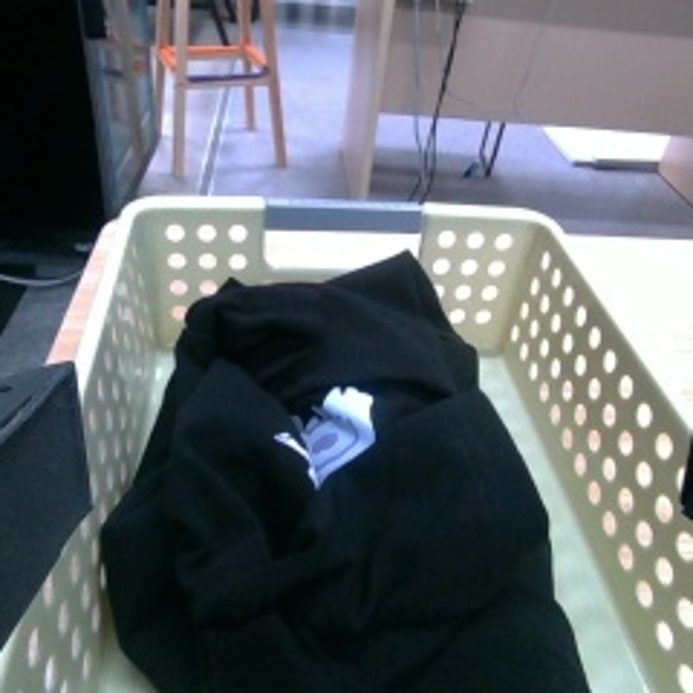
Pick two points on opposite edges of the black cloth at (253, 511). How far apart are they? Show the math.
Physical size: about 13.9 cm
Endpoints: (102, 537), (523, 466)
Apparent size = sqrt((523 - 102)^2 + (537 - 466)^2) = 427 px
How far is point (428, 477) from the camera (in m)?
0.20
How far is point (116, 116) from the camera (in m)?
1.59
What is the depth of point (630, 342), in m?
0.24
